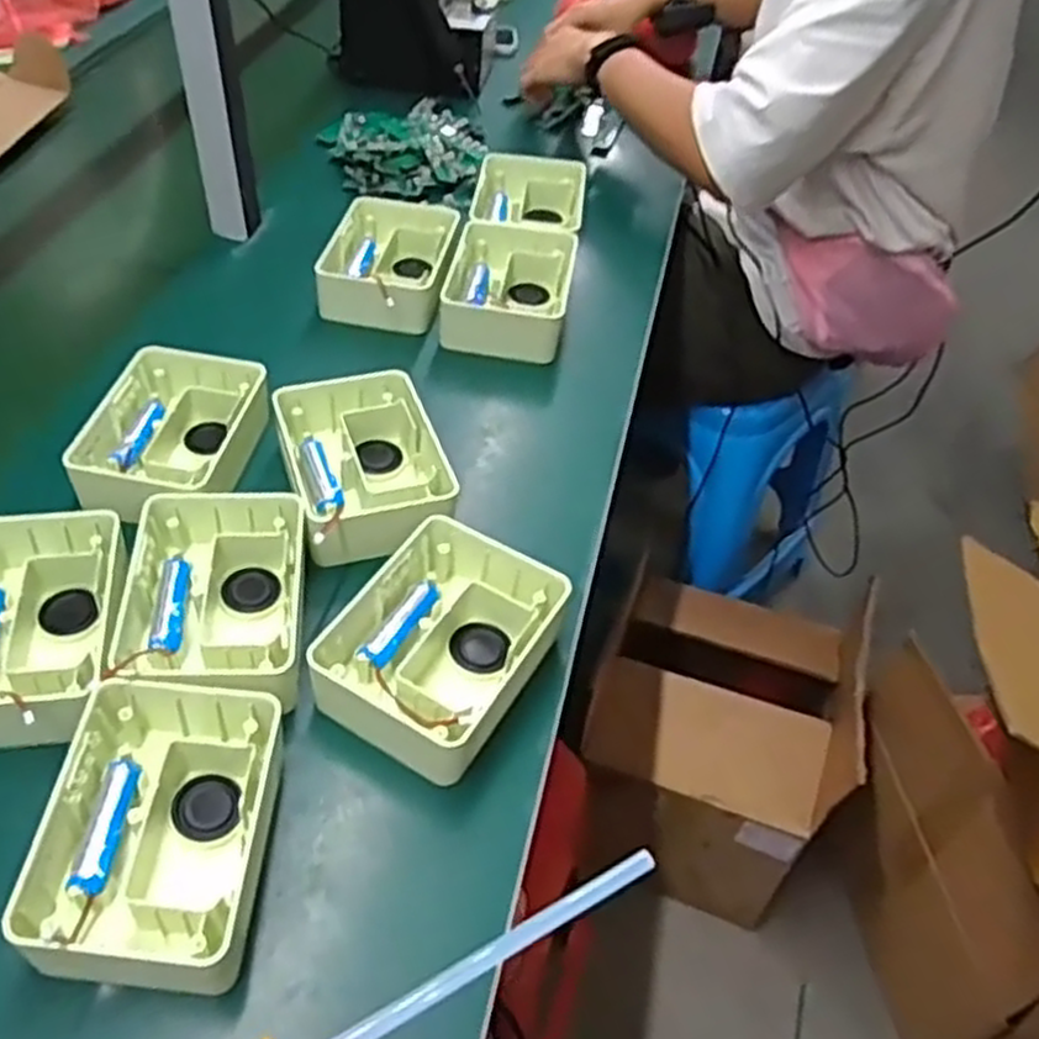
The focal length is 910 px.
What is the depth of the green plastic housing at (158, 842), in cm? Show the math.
Endpoints: (177, 683), (113, 983)
True size ≈ 15.8 cm
Size in pixels = √((177 − 113)² + (983 − 683)²) = 307 px
Distance from the camera = focal length × true size ÷ size in pixels = 910 × 15.8 ÷ 307 = 46.8 cm
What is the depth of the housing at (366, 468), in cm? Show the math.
Endpoints: (338, 377), (390, 554)
True size ≈ 13.3 cm
Size in pixels = √((390 − 338)² + (554 − 377)²) = 184 px
Distance from the camera = focal length × true size ÷ size in pixels = 910 × 13.3 ÷ 184 = 65.8 cm
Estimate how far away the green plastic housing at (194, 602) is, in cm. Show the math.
Endpoints: (288, 493), (288, 712)
True size ≈ 13.9 cm
Size in pixels = 712 − 493 = 219 px
Distance from the camera = focal length × true size ÷ size in pixels = 910 × 13.9 ÷ 219 = 57.8 cm
